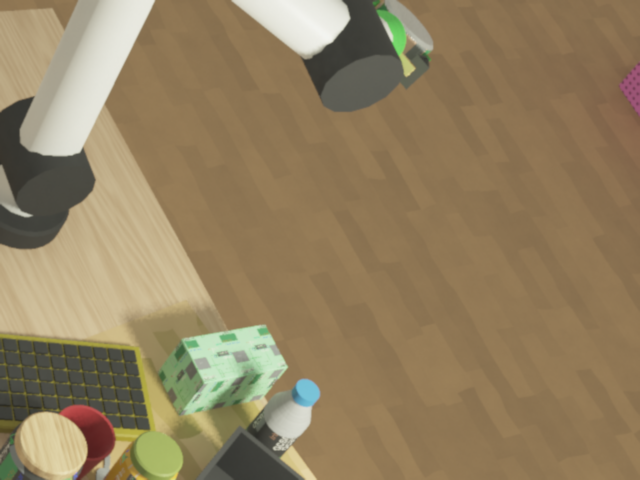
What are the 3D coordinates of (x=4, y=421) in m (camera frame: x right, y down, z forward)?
(-0.354, 0.204, 2.233)

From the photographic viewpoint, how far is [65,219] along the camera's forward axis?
7.999ft

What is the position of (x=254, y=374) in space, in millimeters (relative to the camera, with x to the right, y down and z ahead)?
(-78, 161, 2377)

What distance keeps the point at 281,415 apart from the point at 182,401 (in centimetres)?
13.8

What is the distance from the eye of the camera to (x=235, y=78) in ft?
13.557

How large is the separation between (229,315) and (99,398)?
4.600 ft

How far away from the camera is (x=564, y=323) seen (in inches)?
163.51

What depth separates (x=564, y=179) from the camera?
4.455 metres

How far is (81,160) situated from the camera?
7.687ft

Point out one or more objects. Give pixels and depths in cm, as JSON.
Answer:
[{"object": "bottle", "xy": [285, 417], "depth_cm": 229.6}]

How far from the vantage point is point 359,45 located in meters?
2.147

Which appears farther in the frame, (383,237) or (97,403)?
(383,237)

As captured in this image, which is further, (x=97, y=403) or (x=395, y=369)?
(x=395, y=369)

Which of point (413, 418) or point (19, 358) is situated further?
point (413, 418)

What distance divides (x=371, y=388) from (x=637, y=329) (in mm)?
760

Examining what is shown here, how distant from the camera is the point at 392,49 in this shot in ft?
7.117

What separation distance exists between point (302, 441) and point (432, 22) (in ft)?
4.375

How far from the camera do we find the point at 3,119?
7.750ft
